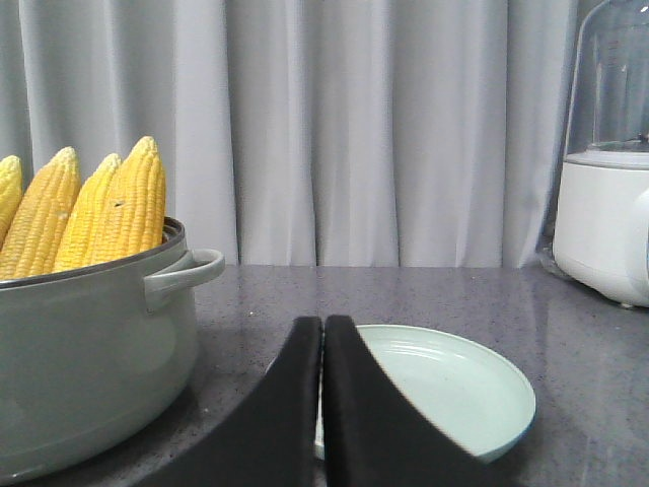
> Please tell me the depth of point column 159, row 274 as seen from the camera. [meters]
0.327 m
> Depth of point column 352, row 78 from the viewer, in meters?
0.727 m
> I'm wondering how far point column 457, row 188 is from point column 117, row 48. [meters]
0.526 m
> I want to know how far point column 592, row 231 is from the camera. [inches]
23.7 in
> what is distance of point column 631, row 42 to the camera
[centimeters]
60.4 cm
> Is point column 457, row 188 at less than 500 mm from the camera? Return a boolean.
false
